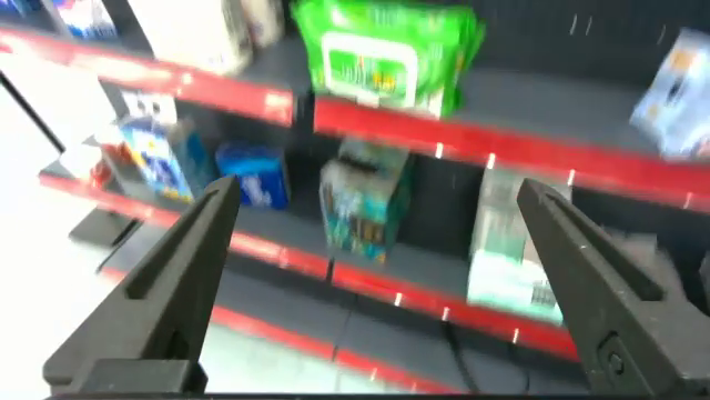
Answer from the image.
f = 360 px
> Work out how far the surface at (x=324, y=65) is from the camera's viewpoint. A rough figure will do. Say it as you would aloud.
four hundred seventy-three millimetres
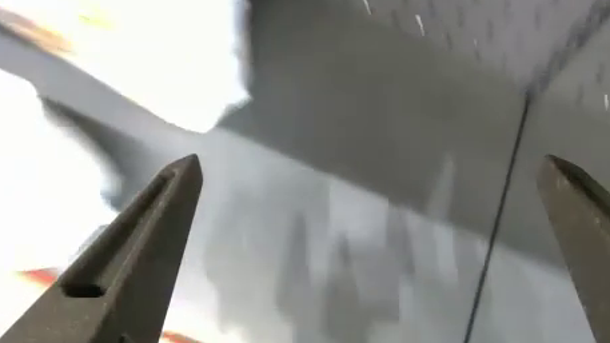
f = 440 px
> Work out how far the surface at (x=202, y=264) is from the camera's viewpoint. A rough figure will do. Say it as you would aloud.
two hundred seventy-five millimetres
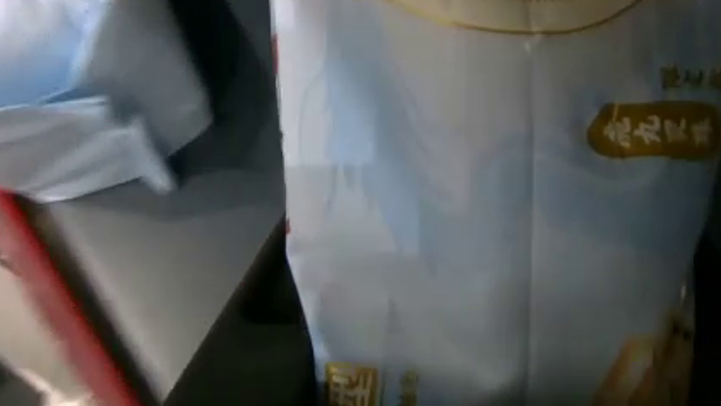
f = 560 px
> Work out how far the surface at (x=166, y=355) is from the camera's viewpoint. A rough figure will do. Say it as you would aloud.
two hundred seventeen millimetres
